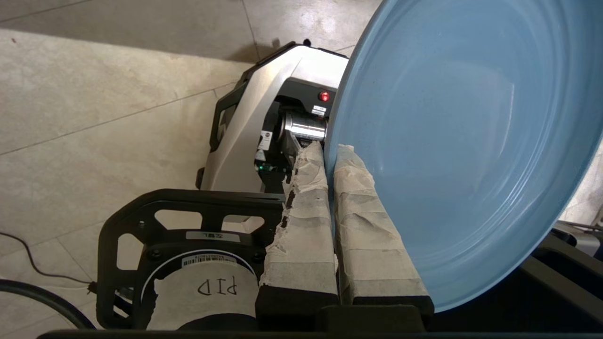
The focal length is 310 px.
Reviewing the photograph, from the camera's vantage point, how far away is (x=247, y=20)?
0.966 meters

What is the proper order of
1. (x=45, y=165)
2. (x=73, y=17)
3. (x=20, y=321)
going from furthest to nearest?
(x=20, y=321)
(x=45, y=165)
(x=73, y=17)

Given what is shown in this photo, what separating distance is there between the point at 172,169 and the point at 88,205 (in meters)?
0.318

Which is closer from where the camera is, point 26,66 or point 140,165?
point 26,66

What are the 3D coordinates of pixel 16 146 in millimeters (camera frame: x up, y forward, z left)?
(86, 941, 888)

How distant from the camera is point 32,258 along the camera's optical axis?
1.107 metres

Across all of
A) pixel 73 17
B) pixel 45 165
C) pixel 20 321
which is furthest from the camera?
pixel 20 321

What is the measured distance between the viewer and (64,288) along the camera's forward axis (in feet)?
3.907

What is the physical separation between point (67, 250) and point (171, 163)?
1.714ft

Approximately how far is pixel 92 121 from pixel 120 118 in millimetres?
84

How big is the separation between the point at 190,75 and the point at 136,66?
155mm

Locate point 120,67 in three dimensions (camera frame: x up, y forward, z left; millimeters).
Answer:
(325, 924, 556)

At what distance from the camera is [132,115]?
3.251 feet

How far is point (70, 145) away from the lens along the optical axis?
97.7cm

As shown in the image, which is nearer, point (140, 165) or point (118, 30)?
point (118, 30)

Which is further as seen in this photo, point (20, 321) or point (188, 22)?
point (20, 321)

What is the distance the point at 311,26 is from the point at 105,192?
0.919m

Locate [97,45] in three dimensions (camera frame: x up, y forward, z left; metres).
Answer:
(0.374, 0.886, 0.600)

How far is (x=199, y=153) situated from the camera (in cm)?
110.5

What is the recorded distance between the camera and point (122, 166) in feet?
3.445

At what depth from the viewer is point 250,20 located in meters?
0.969

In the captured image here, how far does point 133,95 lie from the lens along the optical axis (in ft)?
3.168

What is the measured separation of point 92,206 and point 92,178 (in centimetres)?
11.4
